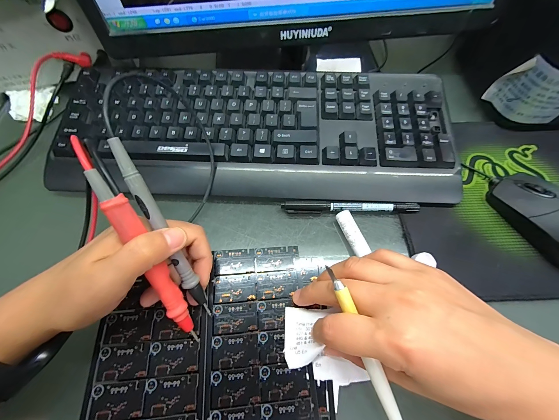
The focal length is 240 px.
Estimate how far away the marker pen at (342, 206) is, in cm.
25.2
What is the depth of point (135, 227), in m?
0.158
